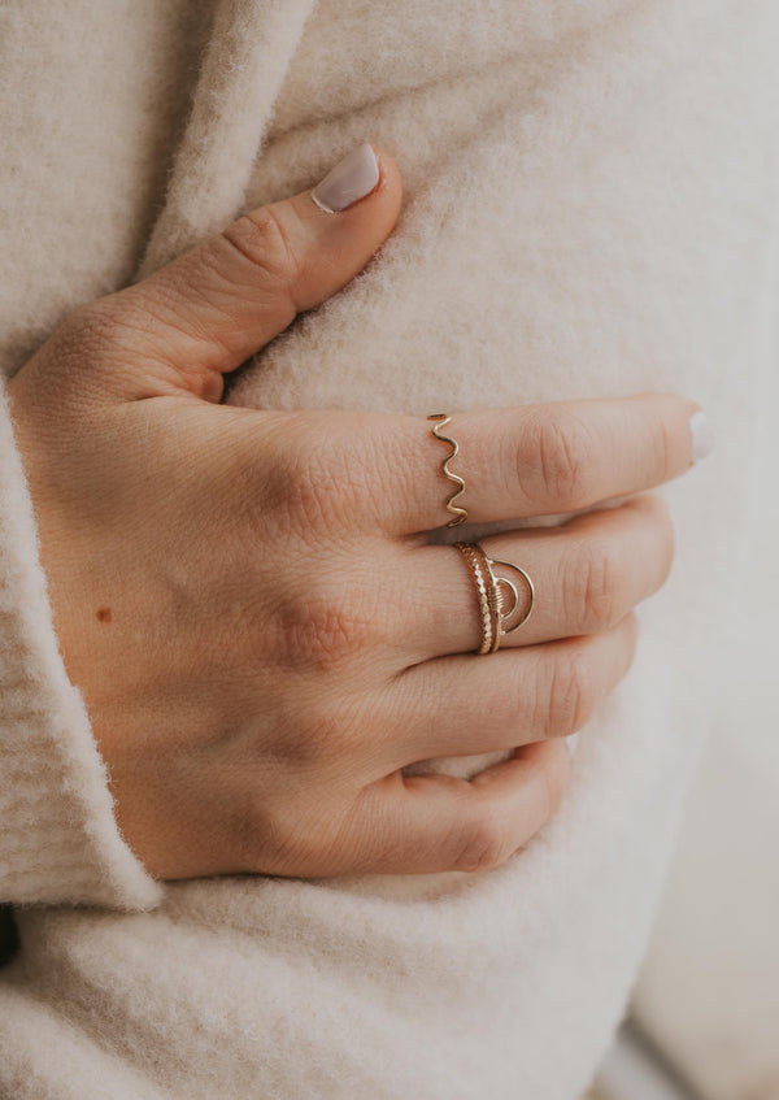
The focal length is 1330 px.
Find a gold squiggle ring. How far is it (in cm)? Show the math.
Position in the image: (449, 473)
Opposite edges: (440, 413), (460, 524)
Apparent size = √((460 − 440)² + (524 − 413)²) = 113 px
Actual size ≈ 1.8 cm
Depth = focal length × actual size ÷ apparent size = 1330 × 1.8 ÷ 113 = 21.2 cm
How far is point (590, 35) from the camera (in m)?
0.218
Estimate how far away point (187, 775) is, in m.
0.220
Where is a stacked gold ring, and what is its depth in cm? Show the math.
Position in the image: (494, 596)
Opposite edges: (478, 543), (499, 647)
Apparent size = √((499 − 478)² + (647 − 543)²) = 106 px
Actual size ≈ 1.7 cm
Depth = focal length × actual size ÷ apparent size = 1330 × 1.7 ÷ 106 = 21.3 cm
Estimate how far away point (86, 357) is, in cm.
21.9
